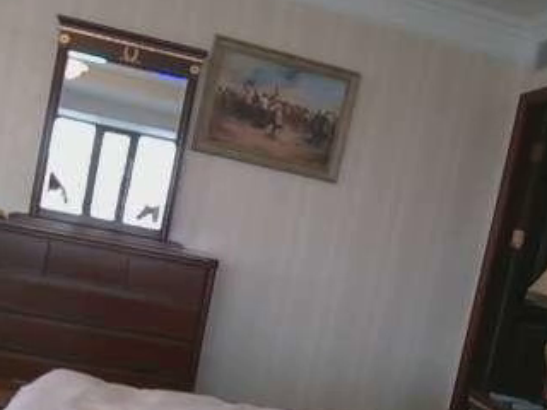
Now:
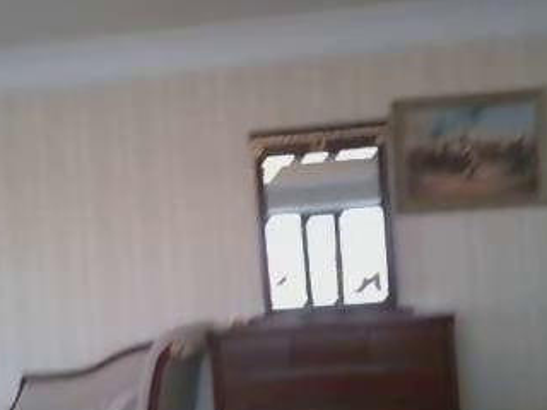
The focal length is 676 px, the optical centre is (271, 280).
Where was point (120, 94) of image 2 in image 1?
out of view
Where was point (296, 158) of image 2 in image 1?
[104, 61]
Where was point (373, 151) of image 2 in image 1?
[184, 81]
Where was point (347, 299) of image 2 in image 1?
[124, 222]
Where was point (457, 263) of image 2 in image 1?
[235, 214]
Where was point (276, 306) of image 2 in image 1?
[43, 207]
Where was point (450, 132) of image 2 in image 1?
[263, 86]
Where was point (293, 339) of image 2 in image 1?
[52, 245]
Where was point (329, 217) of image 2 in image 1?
[122, 138]
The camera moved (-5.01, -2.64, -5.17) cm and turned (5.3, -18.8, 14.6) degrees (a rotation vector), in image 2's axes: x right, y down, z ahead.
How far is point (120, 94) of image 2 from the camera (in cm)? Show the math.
Same point in image 1: out of view, so can't triangulate
Depth by eye ≈ 377.3 cm
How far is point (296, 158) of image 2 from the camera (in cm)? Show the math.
Same point in image 1: (104, 61)
Lens distortion: small
Corrected for the turn = (104, 61) rotated by (-5.3, 18.8, -14.6) degrees = (289, 153)
Shift in x = 289 − 296 = -7 px, too small to triangulate
Depth by eye ≈ 363.0 cm
